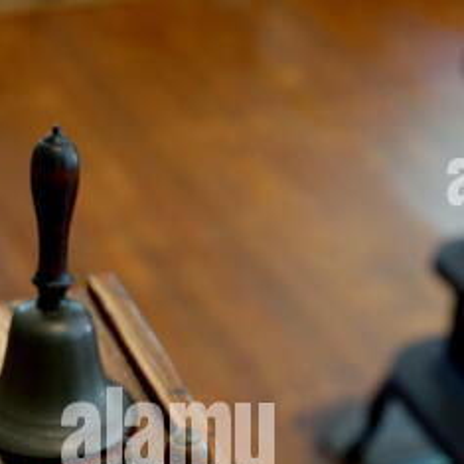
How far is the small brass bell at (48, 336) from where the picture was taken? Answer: 108.6 centimeters
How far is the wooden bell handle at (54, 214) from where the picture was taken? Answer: 104.8 centimeters
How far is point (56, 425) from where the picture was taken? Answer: 110.4 centimeters
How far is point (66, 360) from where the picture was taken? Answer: 109.2 centimeters
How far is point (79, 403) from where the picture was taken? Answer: 110.8 centimeters
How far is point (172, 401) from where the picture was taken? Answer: 114.7 centimeters
